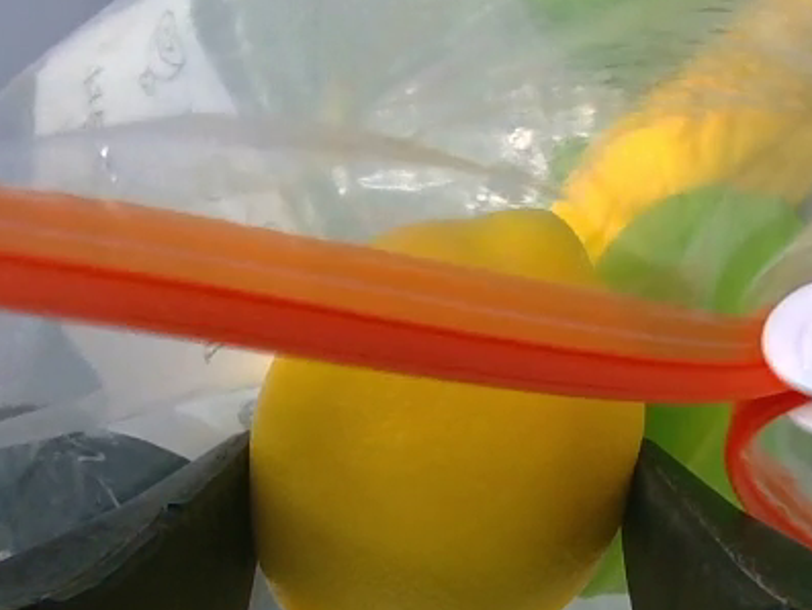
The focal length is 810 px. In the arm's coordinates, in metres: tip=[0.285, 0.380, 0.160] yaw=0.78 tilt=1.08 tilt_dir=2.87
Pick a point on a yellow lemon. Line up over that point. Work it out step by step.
Yellow lemon: pixel (434, 516)
Where the gripper would land: (769, 410)
Error right in the image ≈ 0.023 m (as if seen from straight overhead; perspective puts the point's pixel left of the landing spot)
Error up in the image ≈ -0.005 m
Image right, in the arm's axes = (cos(yaw), sin(yaw)) = (cos(0.78), sin(0.78)) = (0.711, 0.703)
Image up, in the arm's axes = (-sin(yaw), cos(yaw)) = (-0.703, 0.711)
Move = error right * image right + error up * image up = 0.023 * (0.711, 0.703) + (-0.005) * (-0.703, 0.711) = (0.020, 0.013) m
Target = tip + move = (0.285, 0.380) + (0.020, 0.013) = (0.305, 0.393) m
Distance to move = sqrt(0.020^2 + 0.013^2) = 0.024 m
Lined up before the move (within 0.02 m)? 0.024 >= 0.02, so no
